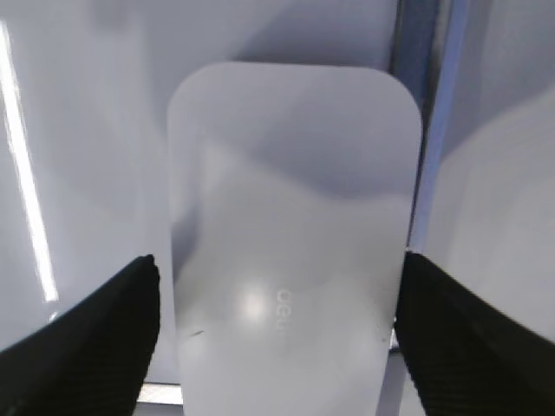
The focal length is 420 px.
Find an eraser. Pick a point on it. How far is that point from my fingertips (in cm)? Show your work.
Where the fingertips would meet: pixel (275, 281), depth ≈ 12.1 cm
Eraser: pixel (290, 235), depth ≈ 11.0 cm
Ahead = object depth - fingertip depth = 11.0 - 12.1 = -1.1 cm
Right of the fingertips ≈ 0.4 cm
Down from the fingertips ≈ -1.4 cm
Total distance = √(ahead² + right² + down²) = √((-1.1)² + 0.4² + (-1.4)²) = 1.8 cm
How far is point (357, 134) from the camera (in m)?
0.103
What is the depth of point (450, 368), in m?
0.087
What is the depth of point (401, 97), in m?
0.100
